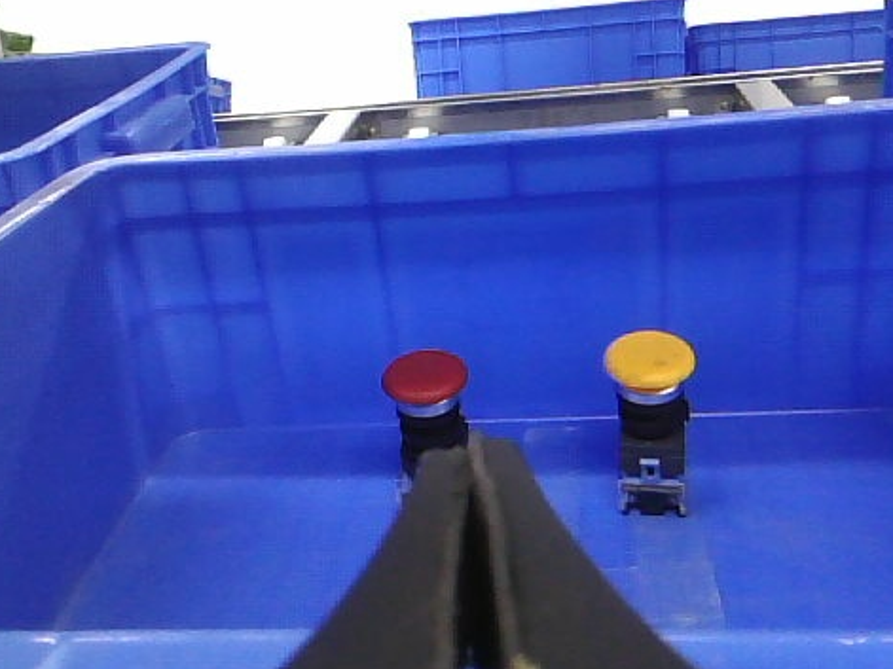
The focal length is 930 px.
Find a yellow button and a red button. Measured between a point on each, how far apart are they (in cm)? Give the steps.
Yellow button: pixel (645, 359), depth ≈ 40.1 cm
Red button: pixel (427, 376), depth ≈ 41.5 cm
Gap in the image plane ≈ 9.5 cm
Depth gap = 41.5 − 40.1 = 1.4 cm
Straight-line distance = √(gap in the image plane² + depth gap²) = √(9.5² + 1.4²) = 9.6 cm
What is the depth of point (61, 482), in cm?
40.9
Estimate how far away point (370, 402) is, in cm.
50.5
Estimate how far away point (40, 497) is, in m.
0.394
